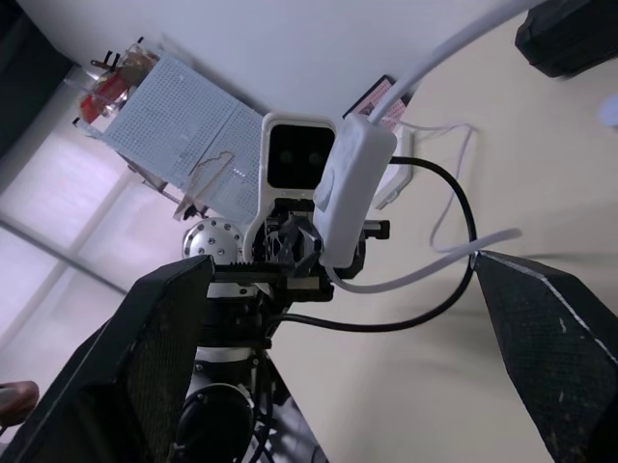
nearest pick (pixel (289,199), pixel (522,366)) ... Pixel (522,366)
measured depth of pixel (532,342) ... 8 centimeters
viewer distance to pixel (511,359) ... 8 centimeters
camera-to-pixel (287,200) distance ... 24 centimeters
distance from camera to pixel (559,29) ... 34 centimeters
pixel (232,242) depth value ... 31 centimeters
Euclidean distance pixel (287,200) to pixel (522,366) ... 18 centimeters
